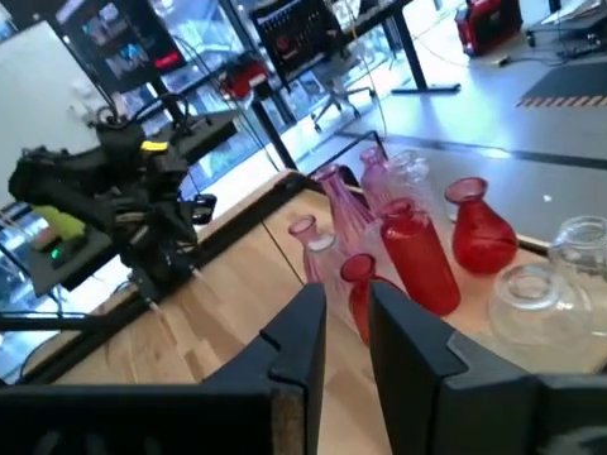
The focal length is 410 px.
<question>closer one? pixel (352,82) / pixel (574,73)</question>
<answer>pixel (574,73)</answer>
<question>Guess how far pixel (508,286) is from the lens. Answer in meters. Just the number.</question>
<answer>0.31</answer>
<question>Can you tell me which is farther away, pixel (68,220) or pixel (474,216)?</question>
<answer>pixel (68,220)</answer>
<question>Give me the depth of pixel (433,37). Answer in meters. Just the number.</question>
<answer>3.79</answer>
